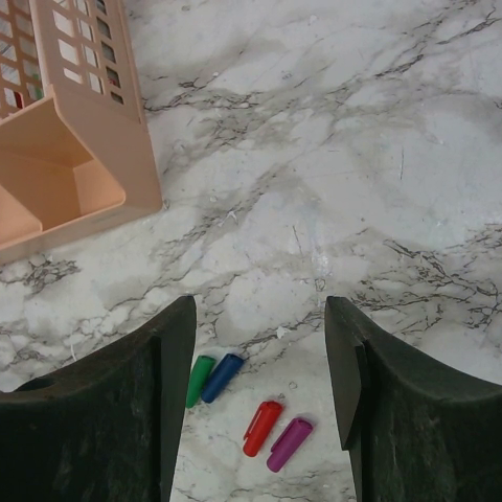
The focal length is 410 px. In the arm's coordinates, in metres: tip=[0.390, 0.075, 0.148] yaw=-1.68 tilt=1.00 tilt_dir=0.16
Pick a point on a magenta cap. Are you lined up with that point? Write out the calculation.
Magenta cap: at (299, 429)
Spot straight below the gripper: (341, 292)
Error right in the picture ≈ -0.028 m
Error up in the picture ≈ -0.090 m
Picture right, in the arm's axes = (cos(yaw), sin(yaw)) = (cos(-1.68), sin(-1.68)) = (-0.109, -0.994)
Picture up, in the arm's axes = (-sin(yaw), cos(yaw)) = (0.994, -0.109)
Move = error right · picture right + error up · picture up = -0.028 · (-0.109, -0.994) + (-0.090) · (0.994, -0.109) = (-0.086, 0.038) m
Goal = tip + move = (0.390, 0.075) + (-0.086, 0.038) = (0.304, 0.113) m
Length of the move = √((-0.086)² + 0.038²) = 0.094 m
Lined up (within 0.02 m)? 0.094 ≥ 0.02, so no
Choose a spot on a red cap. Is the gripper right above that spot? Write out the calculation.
Red cap: at (269, 412)
Spot straight below the gripper: (341, 292)
Error right in the picture ≈ -0.049 m
Error up in the picture ≈ -0.081 m
Picture right, in the arm's axes = (cos(yaw), sin(yaw)) = (cos(-1.68), sin(-1.68)) = (-0.109, -0.994)
Picture up, in the arm's axes = (-sin(yaw), cos(yaw)) = (0.994, -0.109)
Move = error right · picture right + error up · picture up = -0.049 · (-0.109, -0.994) + (-0.081) · (0.994, -0.109) = (-0.075, 0.058) m
Goal = tip + move = (0.390, 0.075) + (-0.075, 0.058) = (0.315, 0.133) m
Length of the move = √((-0.075)² + 0.058²) = 0.095 m
Lined up (within 0.02 m)? 0.095 ≥ 0.02, so no
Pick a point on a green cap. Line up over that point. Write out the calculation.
Green cap: at (204, 365)
Spot straight below the gripper: (341, 292)
Error right in the picture ≈ -0.100 m
Error up in the picture ≈ -0.053 m
Picture right, in the arm's axes = (cos(yaw), sin(yaw)) = (cos(-1.68), sin(-1.68)) = (-0.109, -0.994)
Picture up, in the arm's axes = (-sin(yaw), cos(yaw)) = (0.994, -0.109)
Move = error right · picture right + error up · picture up = -0.100 · (-0.109, -0.994) + (-0.053) · (0.994, -0.109) = (-0.042, 0.105) m
Goal = tip + move = (0.390, 0.075) + (-0.042, 0.105) = (0.348, 0.180) m
Length of the move = √((-0.042)² + 0.105²) = 0.113 m
Already lined up (within 0.02 m)? 0.113 ≥ 0.02, so no
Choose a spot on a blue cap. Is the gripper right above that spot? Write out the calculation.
Blue cap: at (231, 363)
Spot straight below the gripper: (341, 292)
Error right in the picture ≈ -0.078 m
Error up in the picture ≈ -0.050 m
Picture right, in the arm's axes = (cos(yaw), sin(yaw)) = (cos(-1.68), sin(-1.68)) = (-0.109, -0.994)
Picture up, in the arm's axes = (-sin(yaw), cos(yaw)) = (0.994, -0.109)
Move = error right · picture right + error up · picture up = -0.078 · (-0.109, -0.994) + (-0.050) · (0.994, -0.109) = (-0.041, 0.083) m
Goal = tip + move = (0.390, 0.075) + (-0.041, 0.083) = (0.349, 0.158) m
Length of the move = √((-0.041)² + 0.083²) = 0.093 m
Lined up (within 0.02 m)? 0.093 ≥ 0.02, so no
